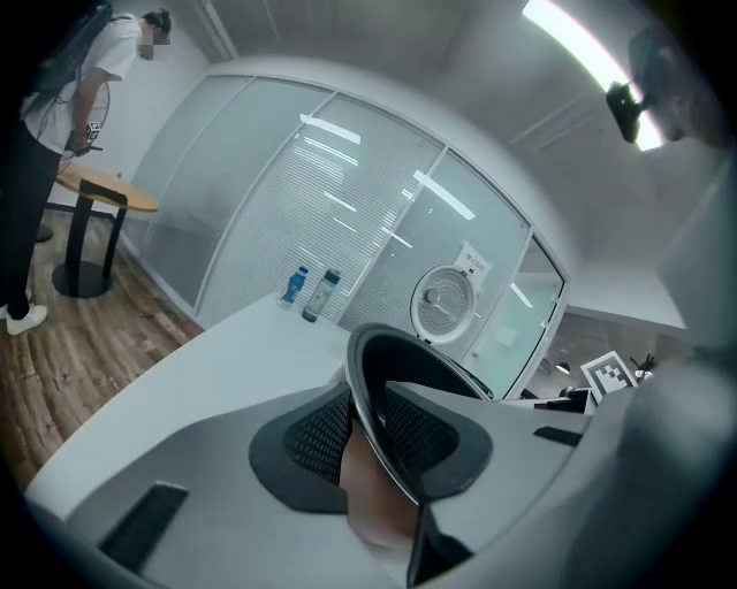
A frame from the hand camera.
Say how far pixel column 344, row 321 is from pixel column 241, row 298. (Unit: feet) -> 2.7
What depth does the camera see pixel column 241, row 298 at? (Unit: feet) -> 3.8
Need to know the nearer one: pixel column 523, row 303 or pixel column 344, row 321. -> pixel column 344, row 321
